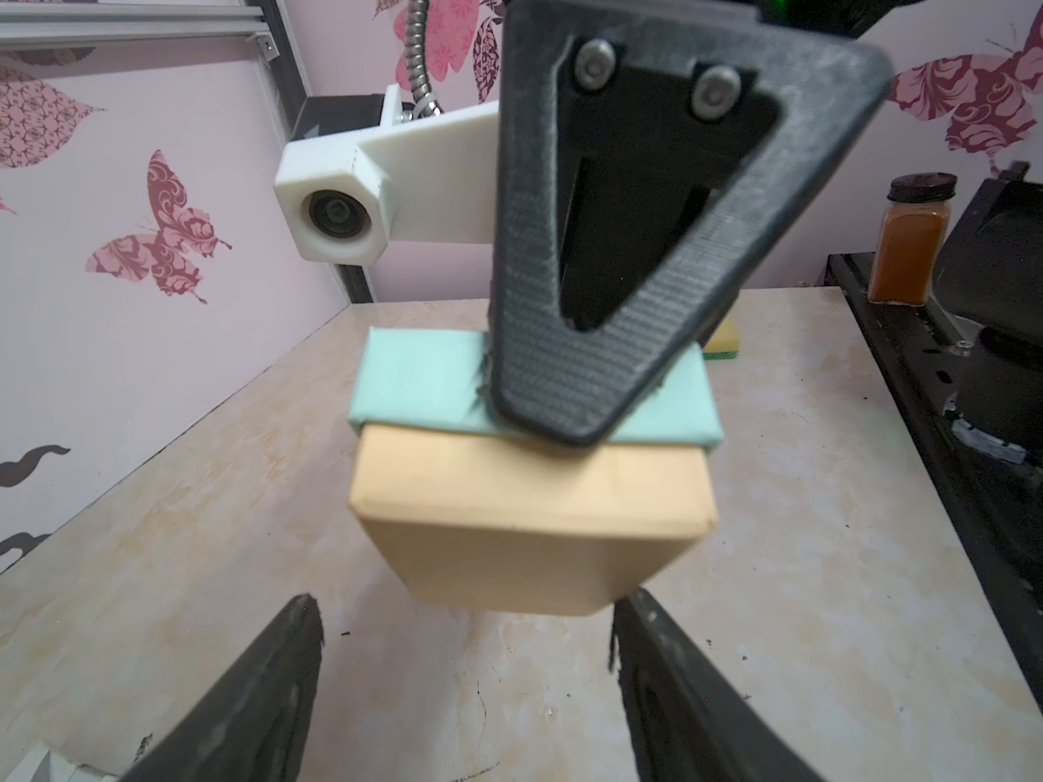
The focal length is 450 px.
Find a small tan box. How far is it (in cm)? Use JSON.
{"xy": [504, 523], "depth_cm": 5.9}
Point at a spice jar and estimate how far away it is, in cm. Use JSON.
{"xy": [915, 221], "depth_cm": 42.7}
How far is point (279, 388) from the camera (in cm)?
60.9
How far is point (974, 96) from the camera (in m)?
0.47
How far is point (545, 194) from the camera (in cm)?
7.0
